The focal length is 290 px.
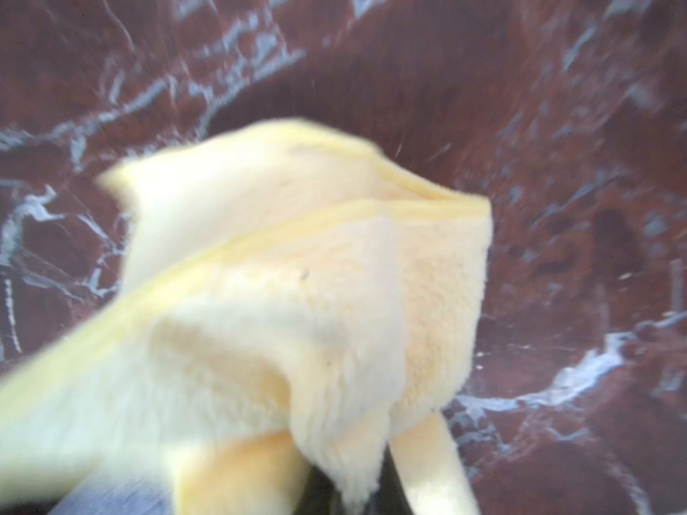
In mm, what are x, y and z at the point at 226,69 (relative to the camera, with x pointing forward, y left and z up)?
(112, 44, 67)

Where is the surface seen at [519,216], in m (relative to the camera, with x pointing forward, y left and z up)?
(0.112, -0.069, 0.015)

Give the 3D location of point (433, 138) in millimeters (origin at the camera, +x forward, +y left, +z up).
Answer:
(110, -34, 42)

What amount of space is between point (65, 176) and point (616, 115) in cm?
21.7

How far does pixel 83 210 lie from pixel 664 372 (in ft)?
0.822

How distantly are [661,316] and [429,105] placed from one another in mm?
122

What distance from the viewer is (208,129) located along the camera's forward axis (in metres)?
0.116

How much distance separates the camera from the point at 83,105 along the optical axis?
0.118 m

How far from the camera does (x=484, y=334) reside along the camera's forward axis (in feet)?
0.392

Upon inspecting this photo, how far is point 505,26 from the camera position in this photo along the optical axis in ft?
0.336

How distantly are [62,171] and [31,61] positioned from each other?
0.039 meters

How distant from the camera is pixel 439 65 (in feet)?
0.347

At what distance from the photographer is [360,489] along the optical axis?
60 mm

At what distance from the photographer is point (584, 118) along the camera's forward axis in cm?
10.5

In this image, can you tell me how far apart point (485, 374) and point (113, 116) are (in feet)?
0.594

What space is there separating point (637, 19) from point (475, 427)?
15.7cm

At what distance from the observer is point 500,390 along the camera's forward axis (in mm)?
123

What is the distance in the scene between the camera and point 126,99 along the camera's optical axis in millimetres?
116
